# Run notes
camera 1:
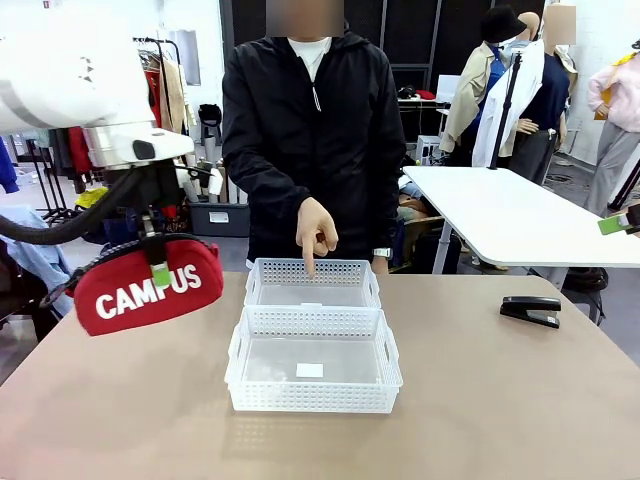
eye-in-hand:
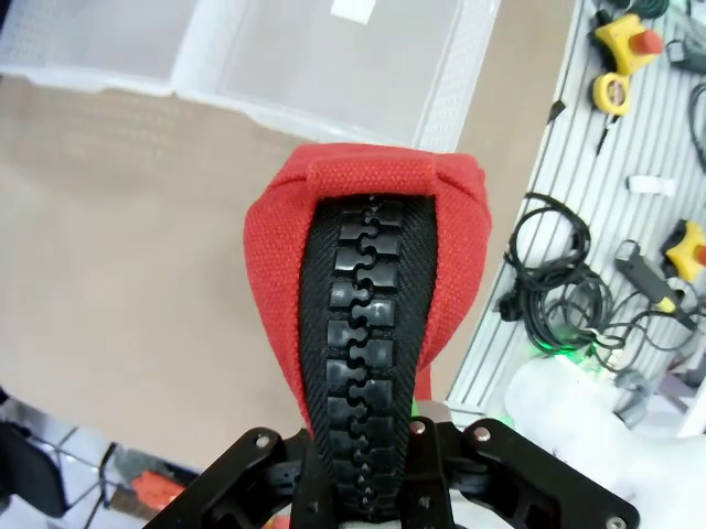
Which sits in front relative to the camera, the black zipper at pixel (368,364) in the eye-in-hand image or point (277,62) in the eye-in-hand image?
the black zipper at pixel (368,364) in the eye-in-hand image
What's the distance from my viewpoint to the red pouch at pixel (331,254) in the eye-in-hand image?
8.1 centimetres
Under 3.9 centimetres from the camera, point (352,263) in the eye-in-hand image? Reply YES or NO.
NO
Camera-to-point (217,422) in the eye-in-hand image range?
42.5 centimetres
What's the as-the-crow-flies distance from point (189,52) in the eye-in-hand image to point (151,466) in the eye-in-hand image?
157.7 centimetres
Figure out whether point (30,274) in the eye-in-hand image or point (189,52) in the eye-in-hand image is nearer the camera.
point (189,52) in the eye-in-hand image
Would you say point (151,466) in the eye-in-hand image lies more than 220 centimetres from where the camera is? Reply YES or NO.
NO
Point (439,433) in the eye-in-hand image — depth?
10.4 centimetres
